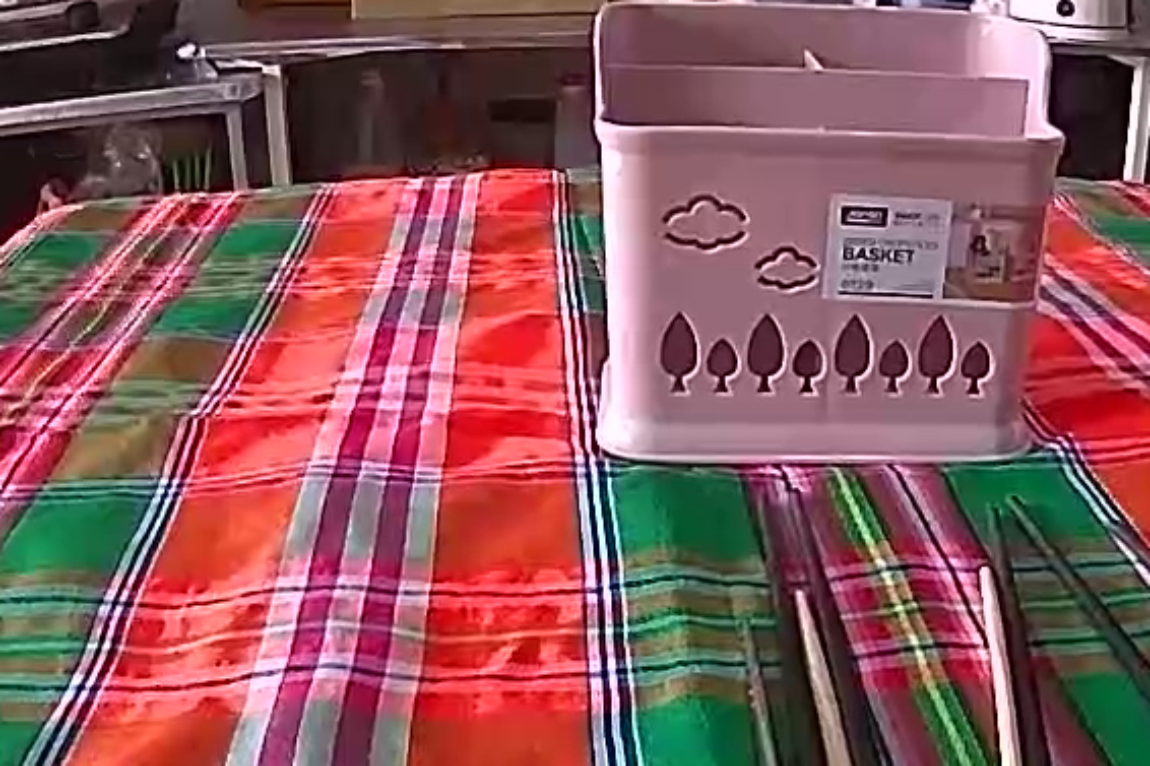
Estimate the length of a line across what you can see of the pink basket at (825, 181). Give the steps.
Real span ≈ 13.8 cm
Opposite edges: (606, 231), (1043, 231)
Span in pixels = 1043 - 606 = 437 px
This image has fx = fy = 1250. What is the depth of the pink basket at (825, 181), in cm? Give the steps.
Distance = focal length · real span / span in pixels = 1250 · 13.8 / 437 = 39.5 cm
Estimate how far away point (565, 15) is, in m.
1.438
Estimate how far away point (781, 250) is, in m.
0.383
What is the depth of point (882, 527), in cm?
36.3
